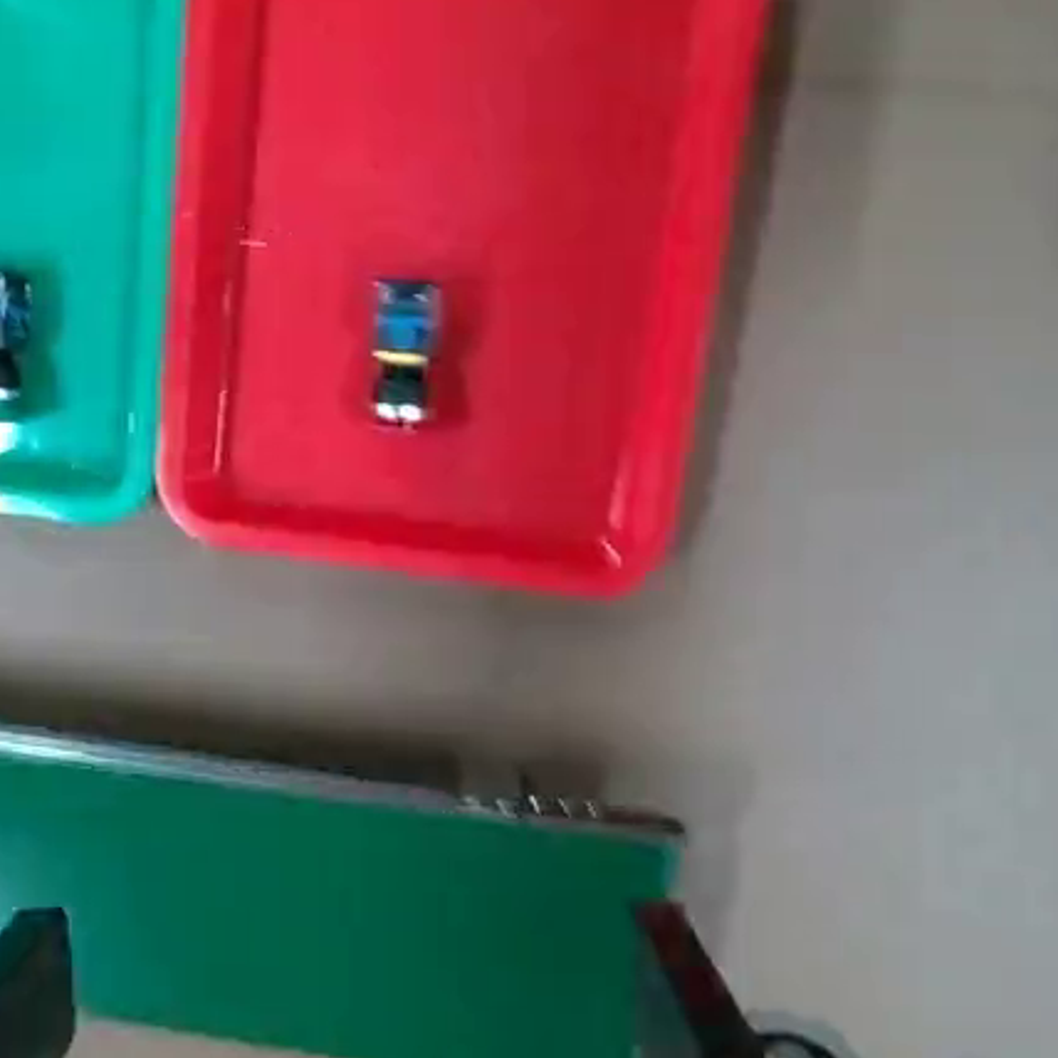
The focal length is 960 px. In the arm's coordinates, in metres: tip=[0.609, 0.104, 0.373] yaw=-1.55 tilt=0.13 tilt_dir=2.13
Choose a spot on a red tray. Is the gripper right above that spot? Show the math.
Red tray: at (503, 139)
Spot straight below the gripper: (468, 563)
Offset right in the image ≈ 0.016 m
Offset up in the image ≈ 0.209 m
Image right, in the arm's axes = (cos(yaw), sin(yaw)) = (cos(-1.55), sin(-1.55)) = (0.021, -1.000)
Image up, in the arm's axes = (-sin(yaw), cos(yaw)) = (1.000, 0.021)
Move = offset right * image right + offset up * image up = 0.016 * (0.021, -1.000) + 0.209 * (1.000, 0.021) = (0.209, -0.012) m
New position = tip + move = (0.609, 0.104) + (0.209, -0.012) = (0.818, 0.092) m
Length of the move = sqrt(0.209^2 + (-0.012)^2) = 0.209 m
Lined up (within 0.02 m)? 0.209 >= 0.02, so no
